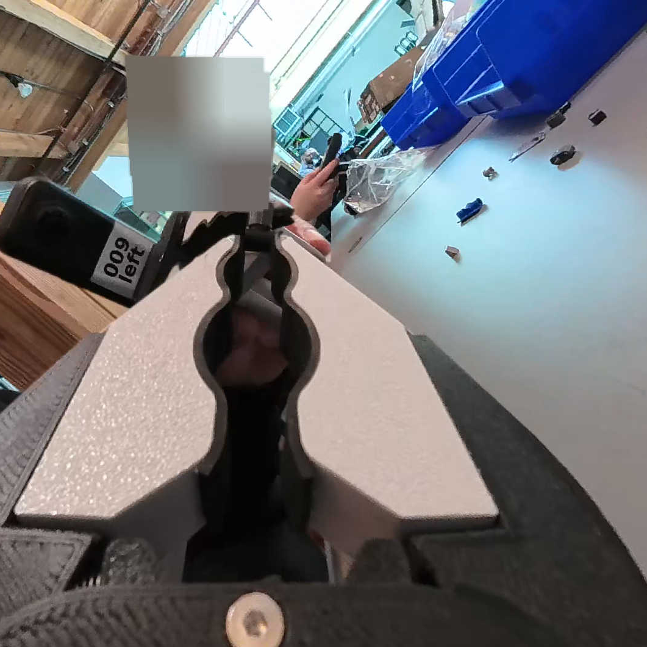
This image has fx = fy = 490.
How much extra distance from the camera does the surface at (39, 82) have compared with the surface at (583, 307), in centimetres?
About 385.7 cm.
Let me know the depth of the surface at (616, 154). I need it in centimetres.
About 31.1 cm.
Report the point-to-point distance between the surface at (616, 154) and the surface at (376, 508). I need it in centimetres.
About 31.8 cm.
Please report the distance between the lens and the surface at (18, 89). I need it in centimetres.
About 370.0 cm.
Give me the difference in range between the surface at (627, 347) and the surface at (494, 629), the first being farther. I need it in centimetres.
About 14.1 cm.
